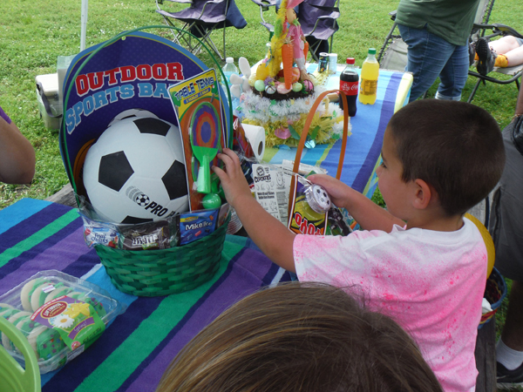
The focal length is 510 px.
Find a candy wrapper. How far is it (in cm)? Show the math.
Location: (149, 235)
Edge pixels: (119, 239), (177, 232)
Size in pixels = sqrt((177 - 119)^2 + (239 - 232)^2) = 58 px
True size ≈ 10.7 cm
Distance = focal length * true size / size in pixels = 510 * 10.7 / 58 = 94.1 cm
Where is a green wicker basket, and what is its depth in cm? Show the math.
Location: (165, 266)
Edge pixels: (109, 275), (220, 256)
Size in pixels = sqrt((220 - 109)^2 + (275 - 256)^2) = 113 px
True size ≈ 22.4 cm
Distance = focal length * true size / size in pixels = 510 * 22.4 / 113 = 101.1 cm
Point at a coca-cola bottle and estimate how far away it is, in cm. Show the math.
Location: (349, 86)
Edge pixels: (349, 57), (350, 116)
Size in pixels = sqrt((350 - 349)^2 + (116 - 57)^2) = 59 px
True size ≈ 19.1 cm
Distance = focal length * true size / size in pixels = 510 * 19.1 / 59 = 165.1 cm
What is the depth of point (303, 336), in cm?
65.8
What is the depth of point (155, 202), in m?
0.969
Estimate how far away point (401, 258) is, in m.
0.913
